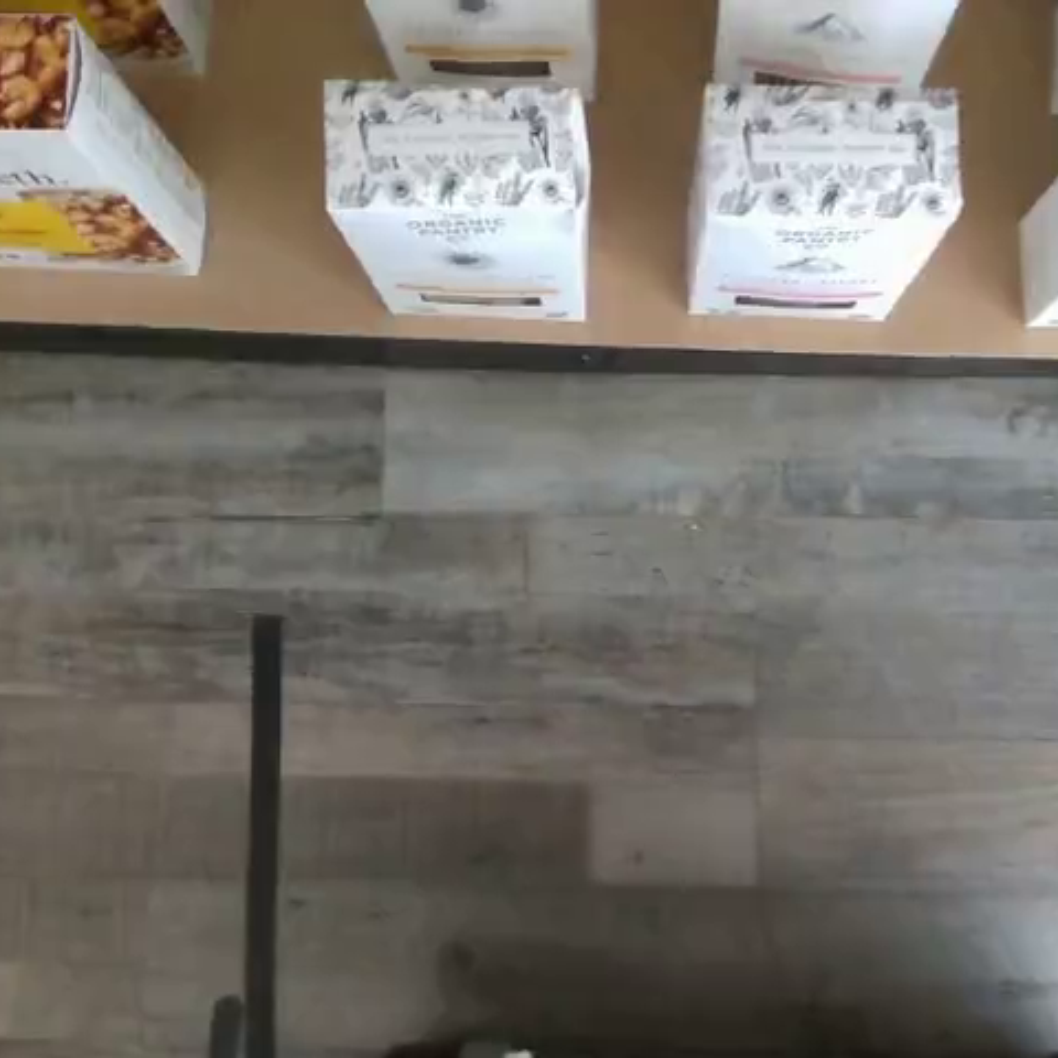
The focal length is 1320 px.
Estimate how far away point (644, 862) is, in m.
0.84
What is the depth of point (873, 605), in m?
0.86
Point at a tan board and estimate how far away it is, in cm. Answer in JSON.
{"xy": [281, 274], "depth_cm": 81.6}
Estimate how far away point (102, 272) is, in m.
0.81
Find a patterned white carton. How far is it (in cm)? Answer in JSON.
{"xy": [457, 186], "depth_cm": 63.1}
